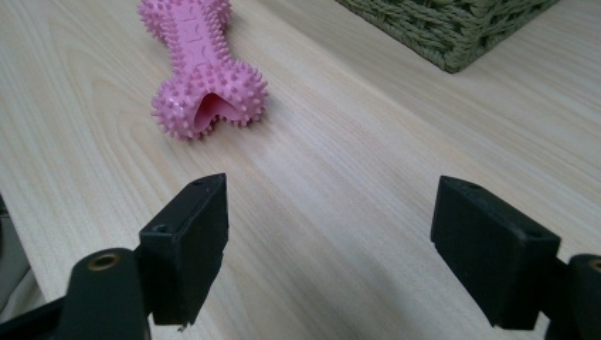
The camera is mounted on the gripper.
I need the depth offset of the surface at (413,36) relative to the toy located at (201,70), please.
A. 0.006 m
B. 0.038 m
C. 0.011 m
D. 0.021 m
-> B. 0.038 m
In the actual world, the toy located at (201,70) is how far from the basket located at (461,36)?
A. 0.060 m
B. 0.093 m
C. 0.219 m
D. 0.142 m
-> D. 0.142 m
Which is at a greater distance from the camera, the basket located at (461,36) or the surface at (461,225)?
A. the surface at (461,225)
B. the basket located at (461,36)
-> B. the basket located at (461,36)
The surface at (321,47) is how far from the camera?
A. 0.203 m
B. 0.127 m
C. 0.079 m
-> A. 0.203 m
